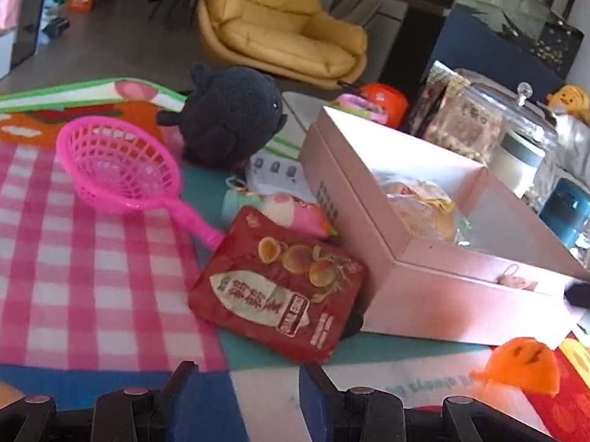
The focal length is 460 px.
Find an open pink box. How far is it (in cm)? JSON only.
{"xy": [415, 279], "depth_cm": 23.0}
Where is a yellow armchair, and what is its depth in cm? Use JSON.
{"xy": [282, 14], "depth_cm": 198.8}
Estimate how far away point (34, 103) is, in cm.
35.5
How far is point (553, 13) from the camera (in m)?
1.898
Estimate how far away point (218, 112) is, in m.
0.307
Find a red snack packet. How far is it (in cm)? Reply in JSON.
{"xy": [277, 287], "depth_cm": 22.8}
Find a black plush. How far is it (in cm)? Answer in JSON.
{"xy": [233, 110], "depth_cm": 30.5}
